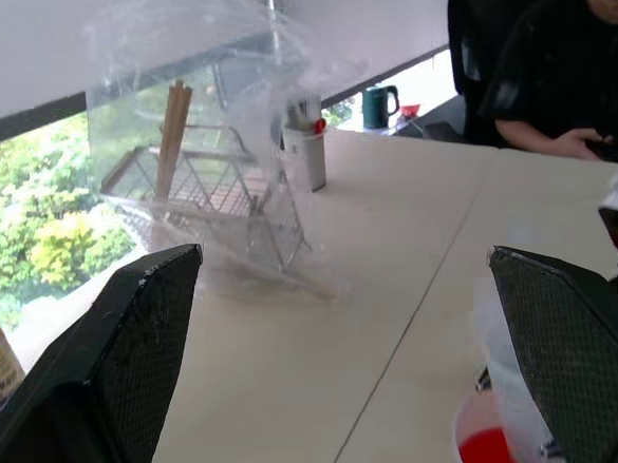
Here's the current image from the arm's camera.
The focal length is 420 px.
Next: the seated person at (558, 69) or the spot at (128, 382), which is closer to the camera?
Pretty sure it's the spot at (128, 382).

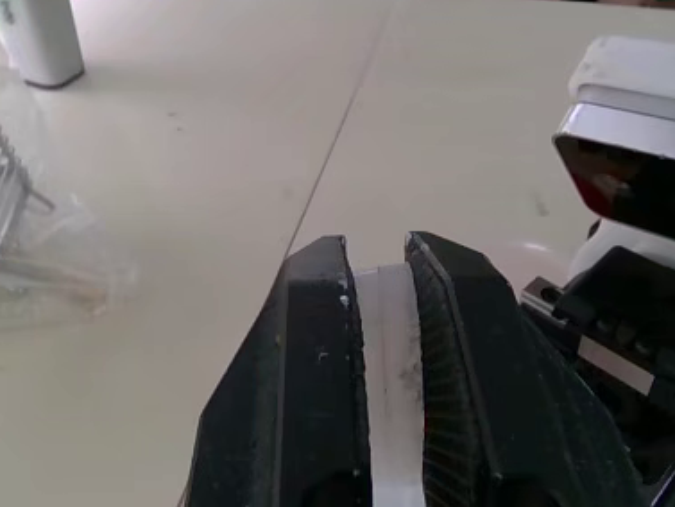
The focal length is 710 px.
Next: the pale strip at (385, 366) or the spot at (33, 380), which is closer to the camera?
Pretty sure it's the pale strip at (385, 366).

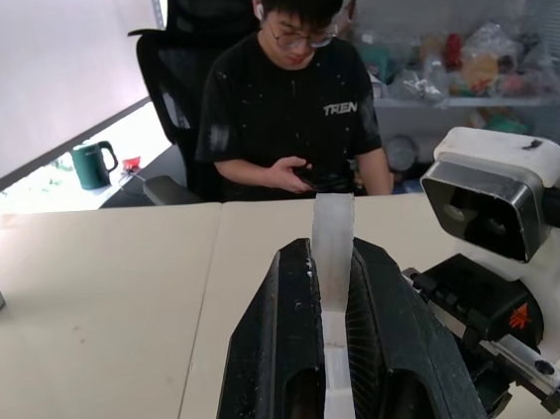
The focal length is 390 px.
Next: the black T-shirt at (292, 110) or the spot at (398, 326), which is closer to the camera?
Pretty sure it's the spot at (398, 326).

